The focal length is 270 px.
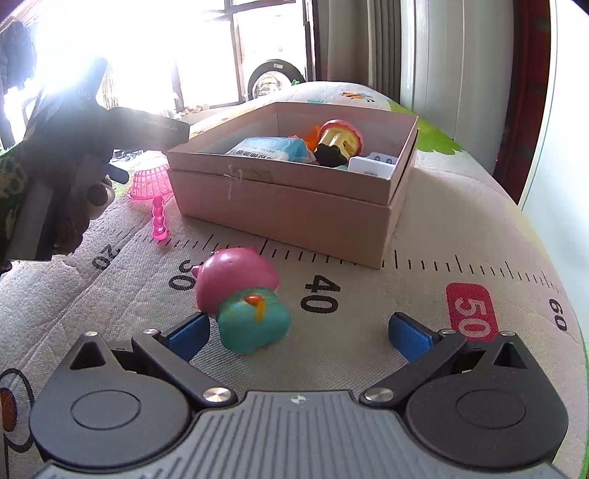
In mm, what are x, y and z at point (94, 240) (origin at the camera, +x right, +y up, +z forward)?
(-220, 10, 238)

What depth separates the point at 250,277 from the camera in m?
0.143

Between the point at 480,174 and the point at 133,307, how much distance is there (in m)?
0.426

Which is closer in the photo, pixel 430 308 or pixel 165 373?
pixel 165 373

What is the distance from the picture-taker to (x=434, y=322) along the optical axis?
152mm

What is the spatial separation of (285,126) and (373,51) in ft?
2.099

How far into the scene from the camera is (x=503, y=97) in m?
0.522

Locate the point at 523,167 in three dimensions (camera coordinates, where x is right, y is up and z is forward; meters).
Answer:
(0.712, 0.261, 0.627)

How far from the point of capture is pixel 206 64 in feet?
7.236

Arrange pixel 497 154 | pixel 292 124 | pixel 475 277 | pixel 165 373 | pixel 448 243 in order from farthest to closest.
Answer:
1. pixel 497 154
2. pixel 292 124
3. pixel 448 243
4. pixel 475 277
5. pixel 165 373

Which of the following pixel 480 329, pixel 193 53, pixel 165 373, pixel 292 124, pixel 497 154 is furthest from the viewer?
pixel 193 53

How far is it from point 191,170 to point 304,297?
0.144 meters

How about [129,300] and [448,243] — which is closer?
[129,300]

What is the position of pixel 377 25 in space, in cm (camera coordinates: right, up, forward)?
(25.0, 71.1, 63.6)

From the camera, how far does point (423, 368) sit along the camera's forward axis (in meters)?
0.065

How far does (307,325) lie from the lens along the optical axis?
160 millimetres

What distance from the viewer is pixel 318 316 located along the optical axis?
6.47 inches

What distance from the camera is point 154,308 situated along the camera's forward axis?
0.172 metres

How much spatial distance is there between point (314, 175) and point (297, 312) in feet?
0.279

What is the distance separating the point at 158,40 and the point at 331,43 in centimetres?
239.0

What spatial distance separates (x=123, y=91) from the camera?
2122mm

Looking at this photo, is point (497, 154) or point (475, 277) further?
point (497, 154)

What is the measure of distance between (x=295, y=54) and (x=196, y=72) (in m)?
1.033
